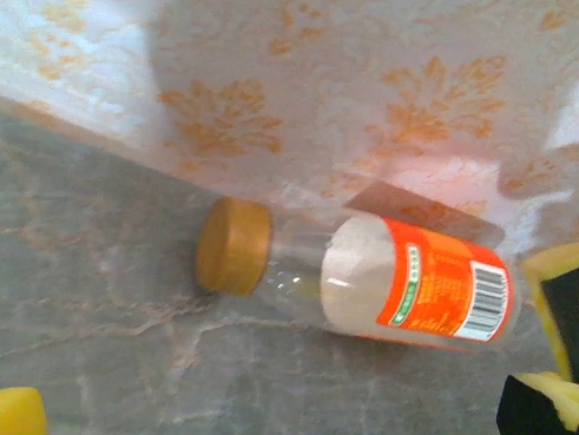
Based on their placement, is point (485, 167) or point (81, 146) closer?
point (81, 146)

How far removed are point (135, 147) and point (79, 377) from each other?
0.340 ft

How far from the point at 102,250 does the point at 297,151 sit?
0.099 m

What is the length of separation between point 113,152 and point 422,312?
157 mm

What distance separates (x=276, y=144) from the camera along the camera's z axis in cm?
21.7

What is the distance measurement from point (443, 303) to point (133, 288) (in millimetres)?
136

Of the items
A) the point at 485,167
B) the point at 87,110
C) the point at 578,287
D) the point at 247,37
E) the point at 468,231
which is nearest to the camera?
the point at 578,287

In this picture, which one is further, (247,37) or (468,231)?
(468,231)

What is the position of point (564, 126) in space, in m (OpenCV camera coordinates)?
(0.118, -0.039, 0.205)

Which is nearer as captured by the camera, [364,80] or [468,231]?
[364,80]

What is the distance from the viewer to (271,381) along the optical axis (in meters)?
0.205

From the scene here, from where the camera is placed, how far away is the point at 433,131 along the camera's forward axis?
20.9 cm

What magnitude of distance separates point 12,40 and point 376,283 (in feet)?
0.566

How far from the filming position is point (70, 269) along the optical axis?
17.5 centimetres

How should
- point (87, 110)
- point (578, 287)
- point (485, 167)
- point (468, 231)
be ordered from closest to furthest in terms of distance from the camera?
point (578, 287)
point (87, 110)
point (485, 167)
point (468, 231)

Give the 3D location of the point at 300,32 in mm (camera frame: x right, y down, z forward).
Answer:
(4, -66, 168)

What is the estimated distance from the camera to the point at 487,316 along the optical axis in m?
0.224

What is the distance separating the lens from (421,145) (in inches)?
8.53

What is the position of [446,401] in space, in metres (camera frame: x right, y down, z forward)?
(0.089, 0.104, 0.264)

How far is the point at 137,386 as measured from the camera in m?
0.171

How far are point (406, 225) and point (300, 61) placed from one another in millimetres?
91

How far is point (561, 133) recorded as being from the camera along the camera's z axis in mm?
209

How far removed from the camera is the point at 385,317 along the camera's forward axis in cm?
20.2
